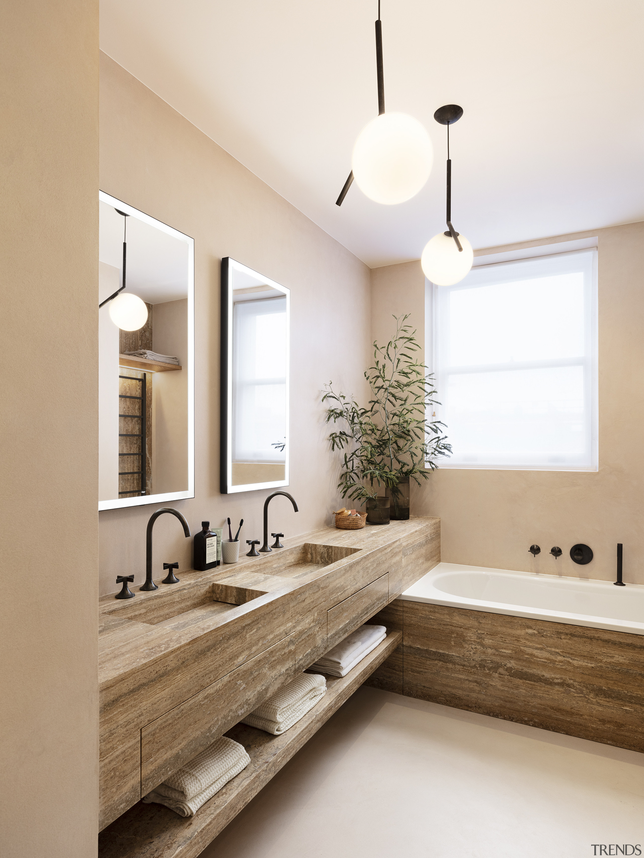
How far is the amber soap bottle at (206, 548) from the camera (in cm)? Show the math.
Edges: (205, 521), (205, 570)
True size ≈ 19.8 cm
Size in pixels = 570 - 521 = 49 px
Focal length ≈ 500 px
Depth = focal length × true size / size in pixels = 500 × 19.8 / 49 = 202.0 cm
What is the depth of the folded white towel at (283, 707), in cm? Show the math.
Edges: (257, 728), (324, 676)
True size ≈ 30.9 cm
Size in pixels = √((324 - 257)² + (728 - 676)²) = 85 px
Depth = focal length × true size / size in pixels = 500 × 30.9 / 85 = 181.8 cm
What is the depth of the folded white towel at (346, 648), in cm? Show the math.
Edges: (324, 673), (383, 626)
True size ≈ 35.3 cm
Size in pixels = √((383 - 324)² + (673 - 626)²) = 75 px
Depth = focal length × true size / size in pixels = 500 × 35.3 / 75 = 235.3 cm
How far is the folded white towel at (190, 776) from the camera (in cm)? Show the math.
Edges: (167, 807), (243, 746)
True size ≈ 27.5 cm
Size in pixels = √((243 - 167)² + (807 - 746)²) = 97 px
Depth = focal length × true size / size in pixels = 500 × 27.5 / 97 = 141.8 cm
